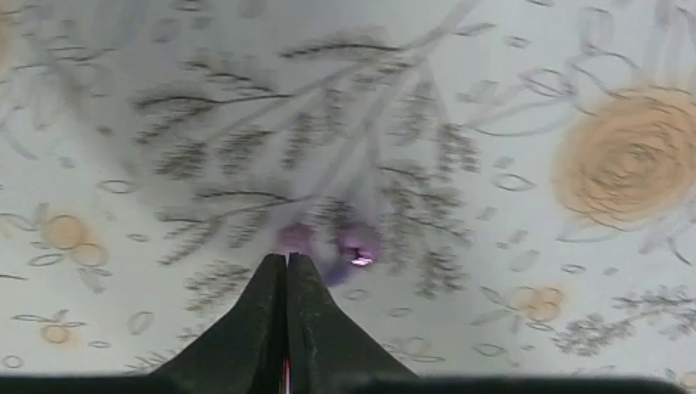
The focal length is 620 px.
Comparing how far the spot at pixel 690,348 and the spot at pixel 335,231 are from the camera, the nearer is the spot at pixel 335,231.
The spot at pixel 563,300 sits 19.4 centimetres from the camera.
The z-distance from the camera to the spot at pixel 364,15 is 14.4 centimetres.
